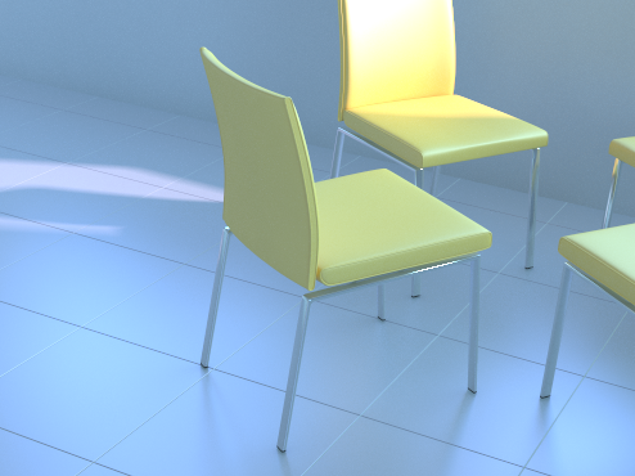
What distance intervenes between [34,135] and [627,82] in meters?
1.89

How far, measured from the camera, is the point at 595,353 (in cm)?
257

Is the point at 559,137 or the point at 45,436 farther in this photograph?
the point at 559,137

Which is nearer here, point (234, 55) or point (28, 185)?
point (28, 185)

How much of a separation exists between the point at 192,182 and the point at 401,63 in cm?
80

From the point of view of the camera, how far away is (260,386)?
2.41 meters

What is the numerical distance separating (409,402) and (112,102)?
2.14 meters

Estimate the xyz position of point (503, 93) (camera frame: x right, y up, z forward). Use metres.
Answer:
(0.56, 0.43, 3.38)

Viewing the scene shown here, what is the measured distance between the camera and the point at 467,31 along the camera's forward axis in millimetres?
3368

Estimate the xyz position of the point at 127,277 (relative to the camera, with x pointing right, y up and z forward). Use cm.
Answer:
(-46, -10, 286)

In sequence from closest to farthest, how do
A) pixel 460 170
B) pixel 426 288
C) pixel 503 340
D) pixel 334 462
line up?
pixel 334 462 → pixel 503 340 → pixel 426 288 → pixel 460 170

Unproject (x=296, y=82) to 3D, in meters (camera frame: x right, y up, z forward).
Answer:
(-0.07, 0.51, 3.73)

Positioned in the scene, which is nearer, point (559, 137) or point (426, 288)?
point (426, 288)

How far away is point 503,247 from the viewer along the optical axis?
10.1 ft

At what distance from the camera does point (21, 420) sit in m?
2.28

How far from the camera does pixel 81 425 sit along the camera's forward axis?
89.3 inches

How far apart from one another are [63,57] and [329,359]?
212 cm

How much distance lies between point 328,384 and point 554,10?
140 cm

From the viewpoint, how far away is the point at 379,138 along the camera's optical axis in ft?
9.18

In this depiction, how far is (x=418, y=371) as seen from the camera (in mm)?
2477

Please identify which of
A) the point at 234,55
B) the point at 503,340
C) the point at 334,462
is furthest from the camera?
the point at 234,55

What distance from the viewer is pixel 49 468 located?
214 cm

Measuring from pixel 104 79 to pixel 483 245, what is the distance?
2.25 meters
